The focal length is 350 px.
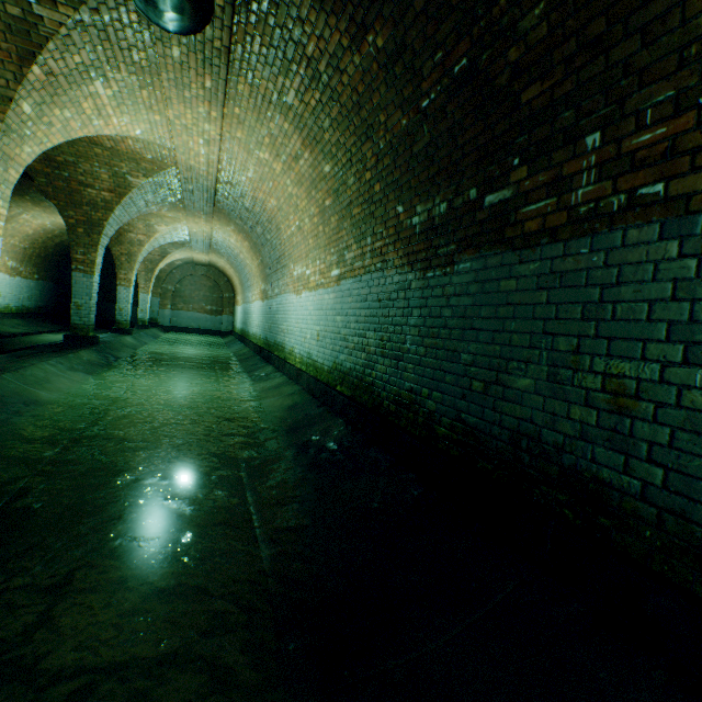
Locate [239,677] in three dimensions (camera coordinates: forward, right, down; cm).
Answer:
(160, -51, 148)

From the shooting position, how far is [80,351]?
7840 mm

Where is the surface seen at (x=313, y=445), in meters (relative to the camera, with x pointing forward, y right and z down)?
(4.05, -0.44, 1.09)

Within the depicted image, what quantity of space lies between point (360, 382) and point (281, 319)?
5390 mm

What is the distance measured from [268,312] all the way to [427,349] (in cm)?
889

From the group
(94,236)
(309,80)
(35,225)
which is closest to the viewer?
(309,80)

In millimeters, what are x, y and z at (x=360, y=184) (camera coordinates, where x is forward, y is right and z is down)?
(4508, 120, -2134)

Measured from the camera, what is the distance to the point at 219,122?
571 centimetres

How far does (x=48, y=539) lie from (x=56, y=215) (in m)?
15.9

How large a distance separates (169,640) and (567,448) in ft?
7.55

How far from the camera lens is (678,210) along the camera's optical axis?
5.13 ft

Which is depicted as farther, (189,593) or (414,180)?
(414,180)

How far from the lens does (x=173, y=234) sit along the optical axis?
14.1m

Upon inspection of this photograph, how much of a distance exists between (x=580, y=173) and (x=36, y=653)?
11.9 ft

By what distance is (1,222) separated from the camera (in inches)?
188

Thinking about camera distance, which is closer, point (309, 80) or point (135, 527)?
point (135, 527)

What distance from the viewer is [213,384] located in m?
8.23

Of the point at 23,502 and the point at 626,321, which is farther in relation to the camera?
the point at 23,502

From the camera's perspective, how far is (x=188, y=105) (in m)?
5.36

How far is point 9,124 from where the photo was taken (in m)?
4.31

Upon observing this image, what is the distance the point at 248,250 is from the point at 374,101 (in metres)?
10.2

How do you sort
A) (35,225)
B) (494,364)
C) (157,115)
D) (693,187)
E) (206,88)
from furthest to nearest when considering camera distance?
1. (35,225)
2. (157,115)
3. (206,88)
4. (494,364)
5. (693,187)

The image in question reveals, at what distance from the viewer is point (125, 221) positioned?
32.1ft
